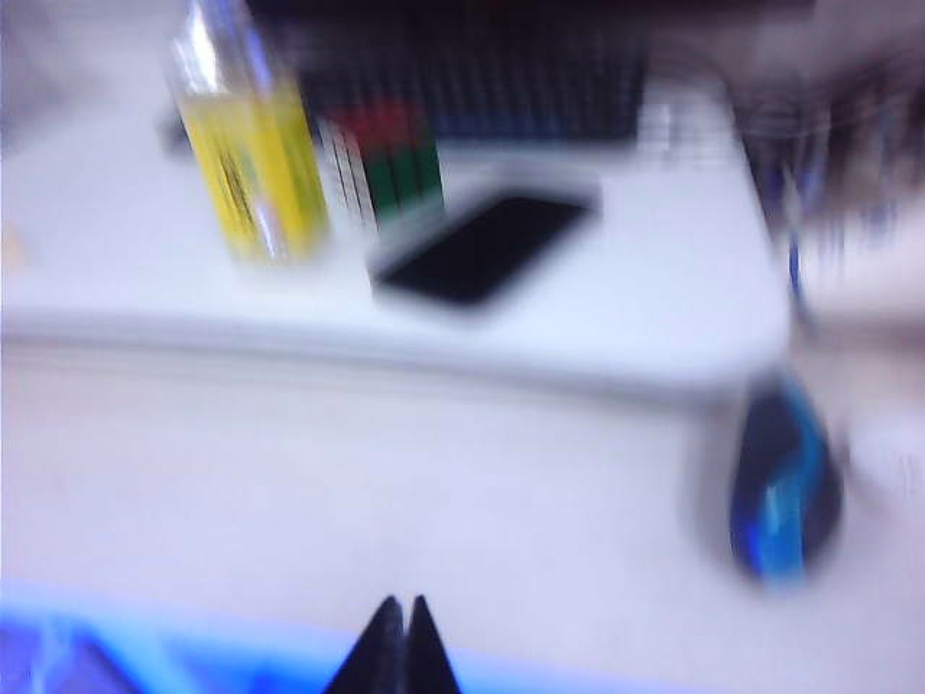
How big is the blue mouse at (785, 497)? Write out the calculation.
Physical size ≈ 8.1 cm
Edges: (774, 582), (801, 387)
Apparent size = √((801 - 774)² + (582 - 387)²) = 197 px
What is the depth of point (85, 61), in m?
0.80
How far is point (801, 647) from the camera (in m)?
0.25
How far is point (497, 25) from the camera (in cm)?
59.8
